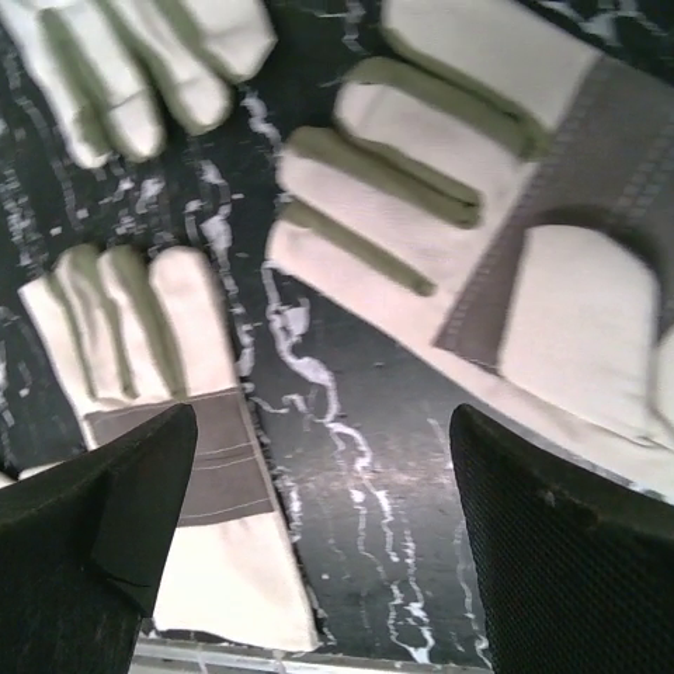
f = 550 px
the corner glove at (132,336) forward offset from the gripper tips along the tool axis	12.3 centimetres.
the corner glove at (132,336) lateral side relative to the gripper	Left.
